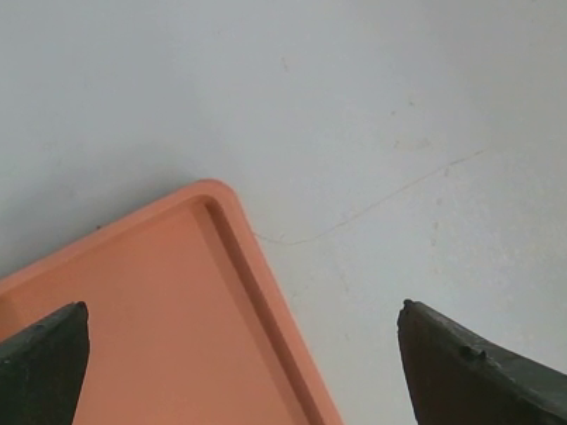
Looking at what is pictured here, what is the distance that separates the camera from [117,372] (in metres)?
0.33

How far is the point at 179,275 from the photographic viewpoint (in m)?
0.34

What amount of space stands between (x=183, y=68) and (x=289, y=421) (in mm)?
236

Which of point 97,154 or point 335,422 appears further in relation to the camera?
point 97,154

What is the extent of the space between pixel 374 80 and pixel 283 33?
0.07 metres

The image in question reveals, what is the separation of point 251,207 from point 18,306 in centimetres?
15.9

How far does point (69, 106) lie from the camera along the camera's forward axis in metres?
0.35

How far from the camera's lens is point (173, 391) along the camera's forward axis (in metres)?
0.34

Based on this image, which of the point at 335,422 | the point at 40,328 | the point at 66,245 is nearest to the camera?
the point at 40,328

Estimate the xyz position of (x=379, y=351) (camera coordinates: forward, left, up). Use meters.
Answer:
(0.360, -0.063, -0.091)

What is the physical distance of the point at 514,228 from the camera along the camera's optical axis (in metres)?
0.37

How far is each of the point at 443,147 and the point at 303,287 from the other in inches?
5.12

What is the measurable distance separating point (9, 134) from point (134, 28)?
0.11 m

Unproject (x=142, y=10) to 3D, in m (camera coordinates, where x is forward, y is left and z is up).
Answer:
(0.360, 0.092, 0.131)

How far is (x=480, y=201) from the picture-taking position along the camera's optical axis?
369 mm

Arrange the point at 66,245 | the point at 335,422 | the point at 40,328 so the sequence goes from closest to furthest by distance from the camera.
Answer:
the point at 40,328 → the point at 335,422 → the point at 66,245

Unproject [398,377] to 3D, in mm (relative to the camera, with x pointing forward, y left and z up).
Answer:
(360, -76, -109)

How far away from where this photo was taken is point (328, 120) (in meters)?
0.36

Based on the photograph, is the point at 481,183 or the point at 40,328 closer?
the point at 40,328

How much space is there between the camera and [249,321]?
340mm

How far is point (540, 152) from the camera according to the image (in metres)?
0.37

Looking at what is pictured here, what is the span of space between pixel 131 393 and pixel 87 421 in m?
0.03
